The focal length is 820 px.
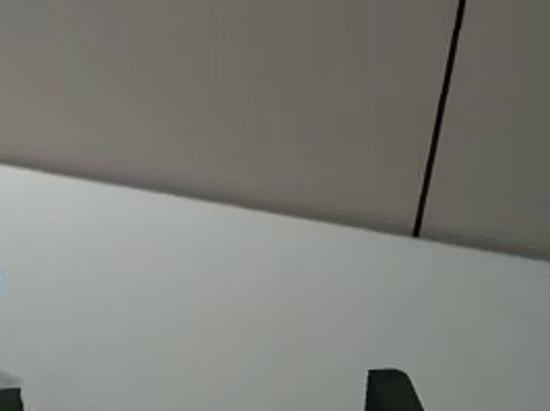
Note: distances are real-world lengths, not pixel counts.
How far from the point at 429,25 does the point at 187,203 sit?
0.208m

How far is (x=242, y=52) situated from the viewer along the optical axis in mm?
560

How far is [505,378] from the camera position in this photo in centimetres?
46.6

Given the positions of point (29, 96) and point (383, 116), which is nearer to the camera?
point (383, 116)

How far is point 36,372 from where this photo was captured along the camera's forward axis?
42.3 cm

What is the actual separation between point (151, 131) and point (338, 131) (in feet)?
0.447

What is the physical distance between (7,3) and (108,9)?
0.078 metres

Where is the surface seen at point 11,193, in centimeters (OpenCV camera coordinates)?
(-19.5, -0.9, 58.5)

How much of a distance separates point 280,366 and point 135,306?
0.316ft

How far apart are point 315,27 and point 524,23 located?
128 millimetres

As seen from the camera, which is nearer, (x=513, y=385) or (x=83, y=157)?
(x=513, y=385)

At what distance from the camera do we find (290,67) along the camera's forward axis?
22.00 inches

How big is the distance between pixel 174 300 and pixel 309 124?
0.163 metres

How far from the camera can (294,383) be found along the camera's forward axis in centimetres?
44.2

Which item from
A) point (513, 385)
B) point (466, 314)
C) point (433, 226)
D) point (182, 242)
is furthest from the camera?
point (433, 226)

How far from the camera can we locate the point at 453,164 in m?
0.570

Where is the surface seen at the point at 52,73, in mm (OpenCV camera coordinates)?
(-166, -99, 591)

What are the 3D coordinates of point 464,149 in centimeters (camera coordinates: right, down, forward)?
(12.4, -3.8, 56.4)

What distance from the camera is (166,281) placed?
511mm

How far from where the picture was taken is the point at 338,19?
538 millimetres

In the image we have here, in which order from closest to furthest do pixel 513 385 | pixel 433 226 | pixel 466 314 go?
pixel 513 385 → pixel 466 314 → pixel 433 226

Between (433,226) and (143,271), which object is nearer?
(143,271)

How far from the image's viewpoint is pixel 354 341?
48.0 cm
